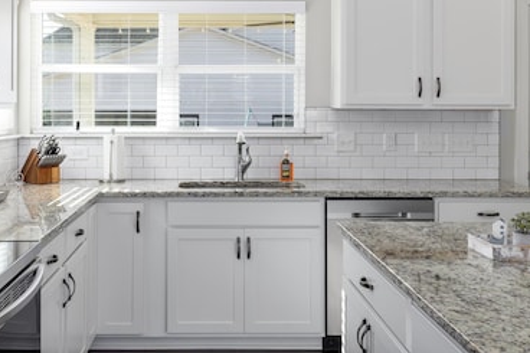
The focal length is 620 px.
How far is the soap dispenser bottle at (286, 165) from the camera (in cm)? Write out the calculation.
Opposite edges: (286, 149), (286, 182)
Physical span: about 21.0 cm
Span in pixels = 182 - 149 = 33 px
Distance from the camera = focal length * physical span / span in pixels = 620 * 21.0 / 33 = 394.5 cm
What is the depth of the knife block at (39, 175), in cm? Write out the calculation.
Opposite edges: (23, 176), (60, 175)
Physical span: about 22.3 cm
Span in pixels = sqrt((60 - 23)^2 + (176 - 175)^2) = 37 px
Distance from the camera = focal length * physical span / span in pixels = 620 * 22.3 / 37 = 373.7 cm
